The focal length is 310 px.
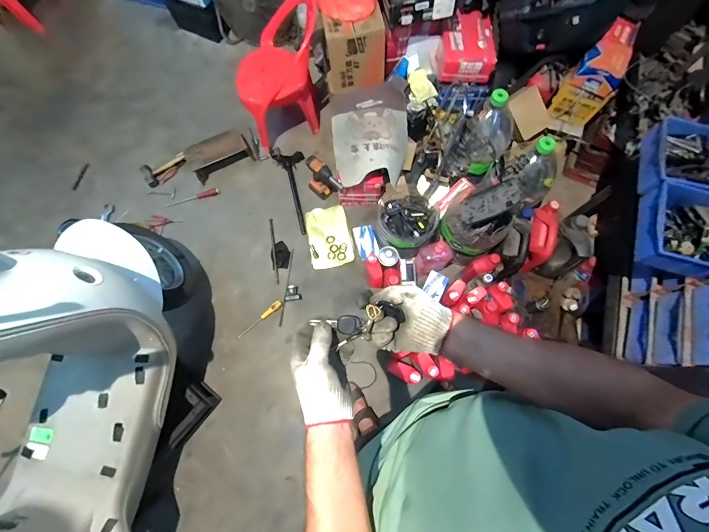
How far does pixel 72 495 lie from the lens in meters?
0.933

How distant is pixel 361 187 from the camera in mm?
1479

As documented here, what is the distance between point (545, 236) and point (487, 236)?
0.975 ft

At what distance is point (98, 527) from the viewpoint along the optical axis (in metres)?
0.912

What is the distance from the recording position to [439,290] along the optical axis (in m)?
1.264

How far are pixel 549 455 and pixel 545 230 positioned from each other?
1.286 m

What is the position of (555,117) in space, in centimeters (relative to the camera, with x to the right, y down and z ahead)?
(102.1, -75.5, 159.5)

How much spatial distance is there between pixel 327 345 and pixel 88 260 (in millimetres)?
808

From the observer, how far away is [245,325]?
1.461m

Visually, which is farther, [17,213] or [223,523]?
[17,213]

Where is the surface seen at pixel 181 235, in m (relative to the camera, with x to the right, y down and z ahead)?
(-0.894, -0.158, 1.623)

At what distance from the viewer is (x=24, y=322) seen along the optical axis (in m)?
0.634

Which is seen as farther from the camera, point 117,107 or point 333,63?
point 117,107

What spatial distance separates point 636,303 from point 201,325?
164.9 centimetres

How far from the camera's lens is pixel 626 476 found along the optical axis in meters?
0.208

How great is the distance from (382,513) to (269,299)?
122.2 cm

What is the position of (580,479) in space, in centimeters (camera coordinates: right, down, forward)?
(16.1, 15.2, 22.3)

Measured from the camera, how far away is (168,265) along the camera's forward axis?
4.404 ft

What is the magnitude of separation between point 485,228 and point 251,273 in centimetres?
107.6

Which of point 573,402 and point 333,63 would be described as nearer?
point 573,402

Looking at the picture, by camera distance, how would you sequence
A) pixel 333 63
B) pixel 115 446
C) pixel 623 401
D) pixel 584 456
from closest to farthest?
pixel 584 456, pixel 623 401, pixel 115 446, pixel 333 63

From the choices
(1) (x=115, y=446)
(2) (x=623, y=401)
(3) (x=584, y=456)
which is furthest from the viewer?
(1) (x=115, y=446)

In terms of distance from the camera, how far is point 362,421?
4.169ft
